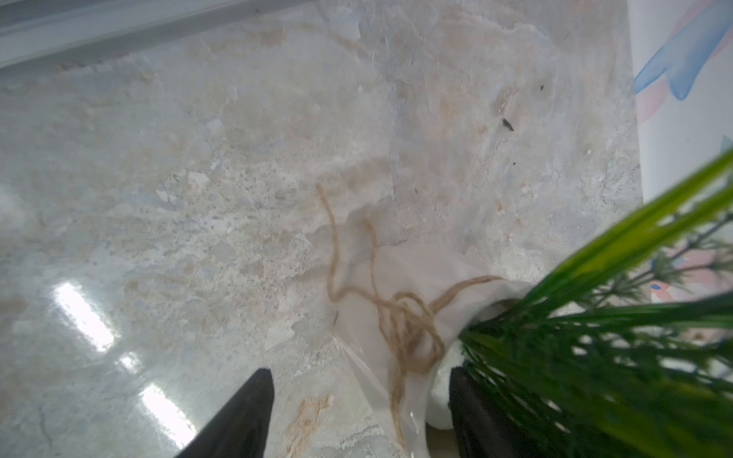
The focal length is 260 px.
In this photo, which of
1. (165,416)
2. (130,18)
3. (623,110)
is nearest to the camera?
(130,18)

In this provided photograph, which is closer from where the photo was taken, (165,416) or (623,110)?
(165,416)

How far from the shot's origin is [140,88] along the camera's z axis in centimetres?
10.9

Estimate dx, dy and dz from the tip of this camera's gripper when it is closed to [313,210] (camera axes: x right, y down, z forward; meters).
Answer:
(-0.027, -0.062, 0.047)

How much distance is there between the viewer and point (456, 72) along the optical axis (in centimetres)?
16.7

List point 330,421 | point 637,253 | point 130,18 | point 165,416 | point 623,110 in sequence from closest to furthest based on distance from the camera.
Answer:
point 637,253 < point 130,18 < point 165,416 < point 330,421 < point 623,110

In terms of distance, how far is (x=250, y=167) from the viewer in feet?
0.42

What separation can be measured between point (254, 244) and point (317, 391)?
0.09 m

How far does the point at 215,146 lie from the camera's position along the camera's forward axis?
122mm

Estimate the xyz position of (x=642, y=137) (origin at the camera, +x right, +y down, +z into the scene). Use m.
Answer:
(0.310, -0.099, 0.283)

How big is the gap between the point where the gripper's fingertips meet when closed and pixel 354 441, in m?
0.11

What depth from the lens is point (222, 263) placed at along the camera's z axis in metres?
0.13

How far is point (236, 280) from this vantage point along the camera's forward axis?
0.13 meters

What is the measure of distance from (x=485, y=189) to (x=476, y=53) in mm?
85

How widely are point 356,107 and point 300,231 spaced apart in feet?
0.24

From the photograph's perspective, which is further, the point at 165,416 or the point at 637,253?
the point at 165,416

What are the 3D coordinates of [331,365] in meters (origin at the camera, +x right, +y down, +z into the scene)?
(-0.019, 0.076, 0.158)

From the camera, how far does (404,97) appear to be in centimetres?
15.5

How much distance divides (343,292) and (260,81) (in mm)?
113

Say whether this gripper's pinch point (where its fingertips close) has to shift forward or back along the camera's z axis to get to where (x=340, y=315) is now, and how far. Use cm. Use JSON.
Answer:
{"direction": "forward", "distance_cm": 5.6}

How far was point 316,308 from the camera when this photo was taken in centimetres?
15.0

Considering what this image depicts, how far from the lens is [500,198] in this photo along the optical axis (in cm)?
19.5

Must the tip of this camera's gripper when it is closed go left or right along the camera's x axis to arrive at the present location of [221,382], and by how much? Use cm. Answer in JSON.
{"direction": "left", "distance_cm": 7.4}

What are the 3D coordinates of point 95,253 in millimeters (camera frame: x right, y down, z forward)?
(-114, 8, 110)

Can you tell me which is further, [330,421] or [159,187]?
[330,421]

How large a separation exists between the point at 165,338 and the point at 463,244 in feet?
0.60
